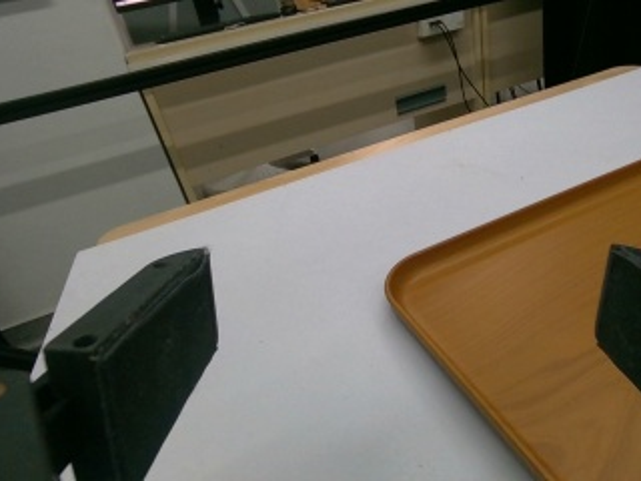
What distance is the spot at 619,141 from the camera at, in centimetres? About 36.5 cm.
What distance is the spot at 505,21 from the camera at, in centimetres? About 146.5 cm.
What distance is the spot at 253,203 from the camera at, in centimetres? About 43.0 cm.
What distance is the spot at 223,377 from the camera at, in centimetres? About 23.1 cm.
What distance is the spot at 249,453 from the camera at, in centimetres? About 18.8 cm.
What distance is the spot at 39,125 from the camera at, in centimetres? About 119.7 cm.
